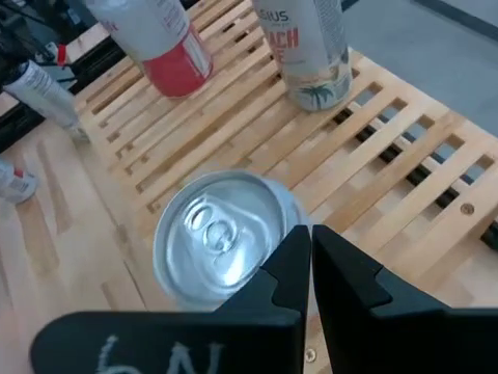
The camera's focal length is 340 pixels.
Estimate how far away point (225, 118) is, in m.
0.323
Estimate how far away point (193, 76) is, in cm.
32.0
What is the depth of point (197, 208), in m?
0.130
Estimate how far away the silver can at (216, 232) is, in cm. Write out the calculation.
Actual size ~ 5.5 cm
Opposite edges: (161, 286), (270, 181)
Size in pixels = sqrt((270 - 161)**2 + (286 - 181)**2) = 151 px
Distance from the camera = focal length * actual size / size in pixels = 340 * 5.5 / 151 = 12.4 cm
